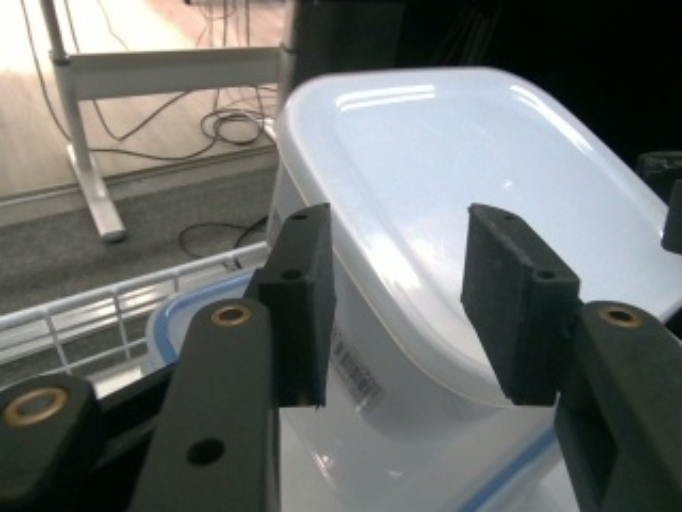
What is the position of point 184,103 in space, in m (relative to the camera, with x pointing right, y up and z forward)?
(-0.669, 0.654, 2.026)

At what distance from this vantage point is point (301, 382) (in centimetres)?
8.6

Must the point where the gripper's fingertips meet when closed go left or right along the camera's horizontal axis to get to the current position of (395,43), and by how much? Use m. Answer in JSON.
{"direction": "right", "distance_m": 0.169}

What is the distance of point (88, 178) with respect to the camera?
151.5 cm

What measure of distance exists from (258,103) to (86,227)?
3.381 ft

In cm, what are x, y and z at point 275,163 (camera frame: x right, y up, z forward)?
(-25.4, 36.8, 185.8)

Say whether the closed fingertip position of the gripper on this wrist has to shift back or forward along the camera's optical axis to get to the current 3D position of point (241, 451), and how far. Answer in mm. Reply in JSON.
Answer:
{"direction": "back", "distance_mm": 60}

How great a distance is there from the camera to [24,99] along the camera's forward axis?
1810 millimetres

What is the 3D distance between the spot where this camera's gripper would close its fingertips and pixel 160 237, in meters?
1.454

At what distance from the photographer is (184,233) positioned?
4.865 feet

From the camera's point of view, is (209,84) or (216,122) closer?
(209,84)

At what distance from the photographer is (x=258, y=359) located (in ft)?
0.216

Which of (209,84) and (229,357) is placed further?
(209,84)

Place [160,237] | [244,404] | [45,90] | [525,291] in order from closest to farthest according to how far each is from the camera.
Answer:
[244,404], [525,291], [160,237], [45,90]

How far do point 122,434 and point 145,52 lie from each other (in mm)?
1674

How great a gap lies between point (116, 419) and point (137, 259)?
141.3 centimetres

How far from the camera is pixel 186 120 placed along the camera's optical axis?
1942mm

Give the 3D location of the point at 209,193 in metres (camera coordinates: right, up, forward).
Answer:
(-0.455, 0.220, 1.649)

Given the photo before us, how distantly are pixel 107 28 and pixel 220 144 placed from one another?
710 mm

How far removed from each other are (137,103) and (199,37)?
1.420ft

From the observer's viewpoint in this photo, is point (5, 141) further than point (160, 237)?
Yes

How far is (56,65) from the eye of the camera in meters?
1.314

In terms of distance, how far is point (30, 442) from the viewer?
0.054 metres

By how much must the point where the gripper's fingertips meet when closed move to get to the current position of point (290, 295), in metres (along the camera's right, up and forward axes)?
(-0.025, -0.005, -0.028)

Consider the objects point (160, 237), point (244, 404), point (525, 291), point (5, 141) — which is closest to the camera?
point (244, 404)

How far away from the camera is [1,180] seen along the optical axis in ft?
4.862

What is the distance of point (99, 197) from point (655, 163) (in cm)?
156.1
